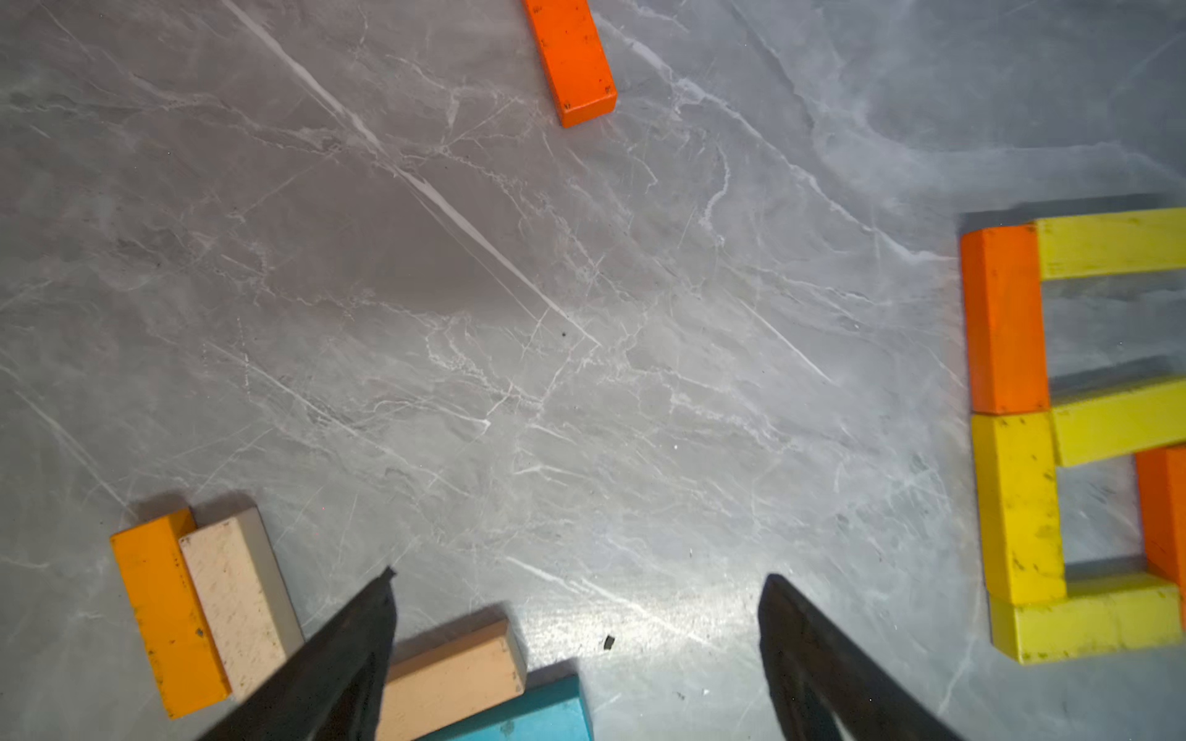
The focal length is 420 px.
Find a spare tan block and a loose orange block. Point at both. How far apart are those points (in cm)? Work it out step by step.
Spare tan block: pixel (449, 679), depth ≈ 20.2 cm
Loose orange block: pixel (571, 57), depth ≈ 20.5 cm
Offset in the image plane ≈ 29.2 cm
Depth offset = 20.5 − 20.2 = 0.3 cm
Straight-line distance = √(offset in the image plane² + depth offset²) = √(29.2² + 0.3²) = 29.2 cm
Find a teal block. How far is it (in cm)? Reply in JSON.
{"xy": [532, 711], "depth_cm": 20.3}
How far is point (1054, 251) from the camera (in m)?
0.212
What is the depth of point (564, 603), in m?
0.217
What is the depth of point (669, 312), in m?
0.219
